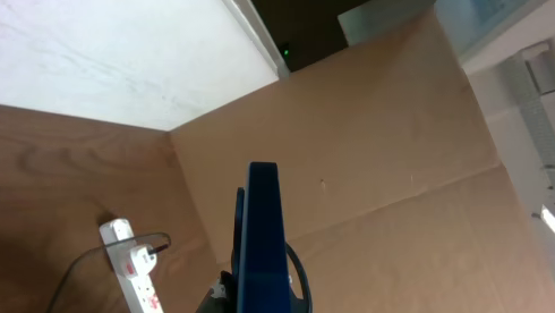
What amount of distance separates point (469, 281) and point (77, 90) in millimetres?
929

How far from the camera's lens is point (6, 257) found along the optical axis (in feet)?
1.40

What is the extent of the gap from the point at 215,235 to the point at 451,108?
687 mm

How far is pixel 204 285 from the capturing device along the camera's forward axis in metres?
0.91

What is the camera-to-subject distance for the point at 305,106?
3.191 ft

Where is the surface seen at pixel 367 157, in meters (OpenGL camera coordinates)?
(0.224, -0.003, -0.941)

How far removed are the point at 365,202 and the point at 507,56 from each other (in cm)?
263.7

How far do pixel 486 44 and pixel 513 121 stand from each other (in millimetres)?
725

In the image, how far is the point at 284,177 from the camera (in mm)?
987

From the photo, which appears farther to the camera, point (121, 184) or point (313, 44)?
point (313, 44)

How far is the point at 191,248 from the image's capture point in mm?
924

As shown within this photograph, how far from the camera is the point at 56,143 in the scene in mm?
596

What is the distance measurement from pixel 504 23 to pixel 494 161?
202.2cm

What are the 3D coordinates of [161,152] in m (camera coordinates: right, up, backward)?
(-0.313, 0.010, -0.973)

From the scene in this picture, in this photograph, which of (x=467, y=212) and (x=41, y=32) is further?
(x=467, y=212)

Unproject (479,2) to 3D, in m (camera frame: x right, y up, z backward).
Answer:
(1.559, 1.184, -2.978)

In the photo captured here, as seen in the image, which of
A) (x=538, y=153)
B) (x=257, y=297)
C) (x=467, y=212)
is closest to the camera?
(x=257, y=297)

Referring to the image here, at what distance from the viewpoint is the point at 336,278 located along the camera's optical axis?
0.96 metres

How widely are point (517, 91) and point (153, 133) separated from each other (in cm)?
297.7

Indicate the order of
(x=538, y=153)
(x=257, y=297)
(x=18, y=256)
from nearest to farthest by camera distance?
(x=257, y=297) → (x=18, y=256) → (x=538, y=153)

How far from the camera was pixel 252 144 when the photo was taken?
1006mm

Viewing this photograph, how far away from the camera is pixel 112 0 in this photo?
0.40m

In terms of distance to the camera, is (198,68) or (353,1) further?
(353,1)
